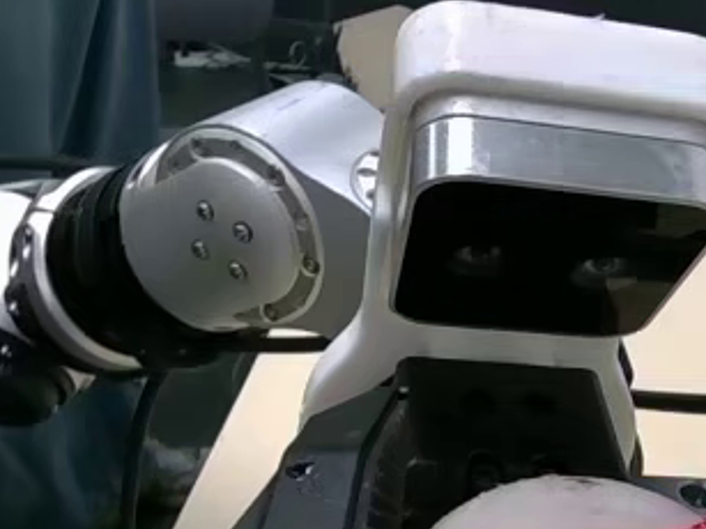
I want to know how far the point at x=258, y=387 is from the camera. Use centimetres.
50.8 centimetres

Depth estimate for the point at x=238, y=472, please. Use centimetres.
43.4 centimetres

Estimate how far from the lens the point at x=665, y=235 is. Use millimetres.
113 millimetres

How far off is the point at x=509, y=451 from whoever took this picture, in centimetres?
12.6 centimetres

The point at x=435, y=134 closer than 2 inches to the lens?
no

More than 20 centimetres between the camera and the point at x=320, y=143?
yes

